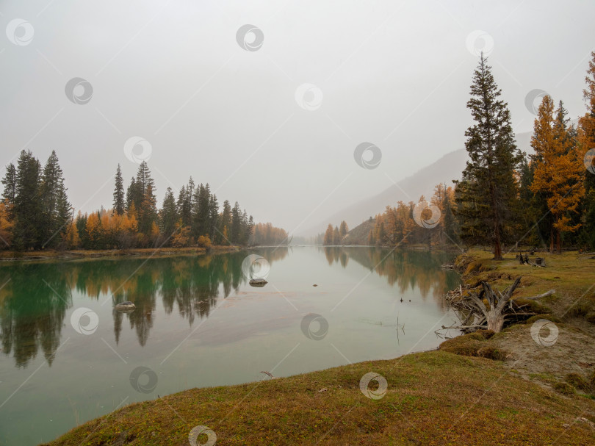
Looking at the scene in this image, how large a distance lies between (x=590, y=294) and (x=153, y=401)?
20.7 m

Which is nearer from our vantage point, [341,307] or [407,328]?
[407,328]

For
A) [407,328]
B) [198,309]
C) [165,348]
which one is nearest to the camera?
[165,348]

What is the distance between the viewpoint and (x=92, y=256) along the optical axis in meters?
75.8

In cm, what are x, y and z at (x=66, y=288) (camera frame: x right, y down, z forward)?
(-2661, 753, 3250)

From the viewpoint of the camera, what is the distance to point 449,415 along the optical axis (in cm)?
647

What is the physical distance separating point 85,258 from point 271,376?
8093cm

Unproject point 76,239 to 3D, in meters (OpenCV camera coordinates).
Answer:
(-62.23, 4.76, 79.56)

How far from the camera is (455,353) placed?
12.0 meters

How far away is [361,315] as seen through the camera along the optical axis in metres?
21.5

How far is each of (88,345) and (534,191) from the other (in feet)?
149

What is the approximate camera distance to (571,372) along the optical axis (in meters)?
9.05

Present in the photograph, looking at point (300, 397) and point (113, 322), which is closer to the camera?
point (300, 397)

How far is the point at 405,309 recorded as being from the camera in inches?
901

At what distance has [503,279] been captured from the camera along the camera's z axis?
22781 mm

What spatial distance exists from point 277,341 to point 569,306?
15.5m

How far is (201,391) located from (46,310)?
22622 mm

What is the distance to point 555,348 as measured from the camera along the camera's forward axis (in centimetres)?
1097

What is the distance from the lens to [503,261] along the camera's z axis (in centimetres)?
3145

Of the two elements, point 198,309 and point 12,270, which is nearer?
point 198,309

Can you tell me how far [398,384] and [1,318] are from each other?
27.5m

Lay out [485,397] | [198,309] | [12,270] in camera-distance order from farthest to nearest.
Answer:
1. [12,270]
2. [198,309]
3. [485,397]

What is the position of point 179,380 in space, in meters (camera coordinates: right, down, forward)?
(-4.78, 6.40, 11.44)
